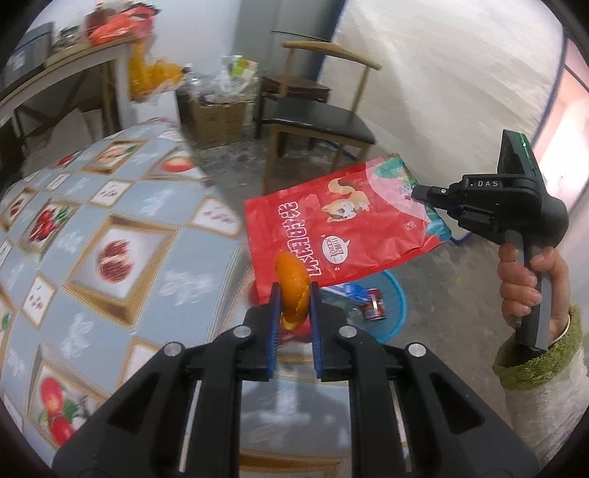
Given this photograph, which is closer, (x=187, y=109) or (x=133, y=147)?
(x=133, y=147)

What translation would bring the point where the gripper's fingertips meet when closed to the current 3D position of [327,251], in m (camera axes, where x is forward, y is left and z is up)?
(0.083, -0.030, 0.019)

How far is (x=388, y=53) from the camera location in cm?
95.5

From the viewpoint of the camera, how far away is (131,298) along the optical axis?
17.9 centimetres

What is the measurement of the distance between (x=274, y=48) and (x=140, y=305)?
1635mm

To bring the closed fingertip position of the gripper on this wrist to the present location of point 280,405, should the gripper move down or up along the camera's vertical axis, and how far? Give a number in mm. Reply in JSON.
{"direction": "down", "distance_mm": 105}

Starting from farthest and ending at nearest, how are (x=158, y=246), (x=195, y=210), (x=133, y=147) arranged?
1. (x=133, y=147)
2. (x=195, y=210)
3. (x=158, y=246)

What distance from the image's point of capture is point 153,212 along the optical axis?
0.26m

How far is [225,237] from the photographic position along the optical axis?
25.1 centimetres

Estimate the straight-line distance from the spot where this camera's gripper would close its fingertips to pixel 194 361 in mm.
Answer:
77

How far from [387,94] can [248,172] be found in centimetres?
95.6

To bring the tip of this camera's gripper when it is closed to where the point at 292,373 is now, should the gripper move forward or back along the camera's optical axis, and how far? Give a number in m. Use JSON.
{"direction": "forward", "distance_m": 0.035}

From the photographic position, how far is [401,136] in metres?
1.14

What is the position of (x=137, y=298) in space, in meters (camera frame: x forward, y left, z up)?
(0.181, 0.161, -0.065)

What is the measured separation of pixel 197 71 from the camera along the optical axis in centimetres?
142.7

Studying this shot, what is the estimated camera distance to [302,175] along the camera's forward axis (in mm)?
1215

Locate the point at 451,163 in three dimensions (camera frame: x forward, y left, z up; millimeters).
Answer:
(978, -850, 390)

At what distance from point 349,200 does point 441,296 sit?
3.001 feet

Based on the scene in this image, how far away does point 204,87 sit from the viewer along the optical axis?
1.11 metres

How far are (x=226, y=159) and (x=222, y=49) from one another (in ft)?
3.93

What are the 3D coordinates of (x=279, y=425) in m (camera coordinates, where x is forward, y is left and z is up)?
(0.133, 0.013, -0.154)

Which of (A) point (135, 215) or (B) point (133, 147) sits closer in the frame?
(A) point (135, 215)

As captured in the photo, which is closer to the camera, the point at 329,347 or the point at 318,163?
the point at 329,347

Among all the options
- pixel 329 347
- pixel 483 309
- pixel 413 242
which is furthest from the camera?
pixel 483 309

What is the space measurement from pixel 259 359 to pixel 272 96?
4.354 feet

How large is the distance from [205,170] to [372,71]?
1176mm

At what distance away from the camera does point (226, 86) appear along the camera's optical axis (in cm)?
109.8
